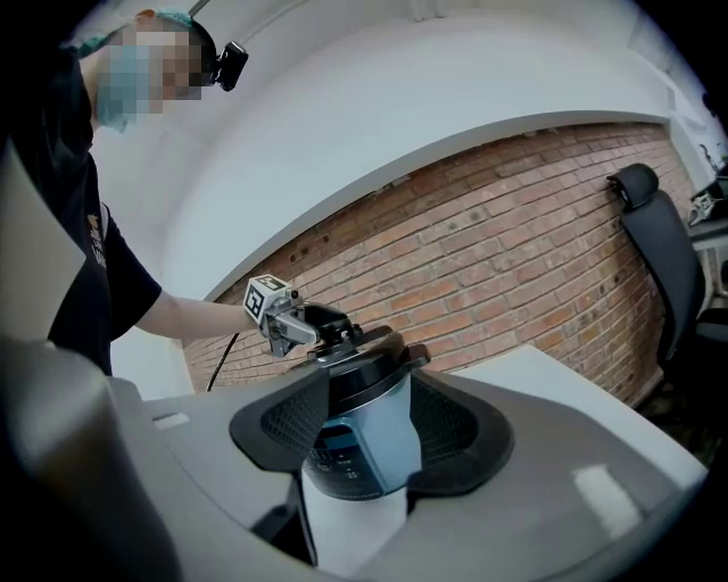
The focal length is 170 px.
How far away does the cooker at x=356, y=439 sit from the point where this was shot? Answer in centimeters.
15.3 centimeters
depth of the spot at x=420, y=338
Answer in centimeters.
54.5 centimeters
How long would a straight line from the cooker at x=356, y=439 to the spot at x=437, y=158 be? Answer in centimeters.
73.4 centimeters
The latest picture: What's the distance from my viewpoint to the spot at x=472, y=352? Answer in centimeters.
48.2 centimeters
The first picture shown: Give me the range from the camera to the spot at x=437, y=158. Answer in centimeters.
47.8 centimeters
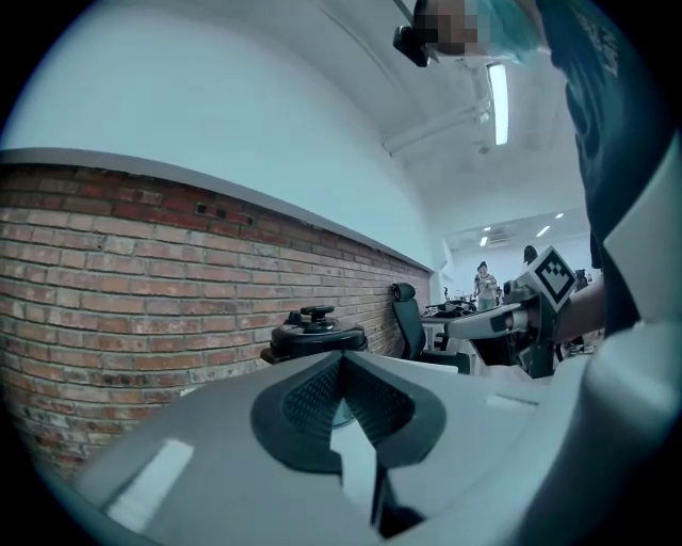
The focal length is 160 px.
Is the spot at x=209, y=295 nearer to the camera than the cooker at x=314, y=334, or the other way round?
the cooker at x=314, y=334
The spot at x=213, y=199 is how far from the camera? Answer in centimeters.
48.7 centimeters
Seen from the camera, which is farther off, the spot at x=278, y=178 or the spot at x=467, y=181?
the spot at x=467, y=181
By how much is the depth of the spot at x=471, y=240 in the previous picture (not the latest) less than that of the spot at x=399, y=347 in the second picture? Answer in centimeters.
99.8 centimeters
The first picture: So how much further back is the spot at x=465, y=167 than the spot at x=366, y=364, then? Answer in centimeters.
29.6 centimeters
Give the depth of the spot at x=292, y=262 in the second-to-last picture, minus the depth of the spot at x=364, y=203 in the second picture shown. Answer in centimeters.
-28.9 centimeters
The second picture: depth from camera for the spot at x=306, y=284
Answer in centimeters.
77.6 centimeters
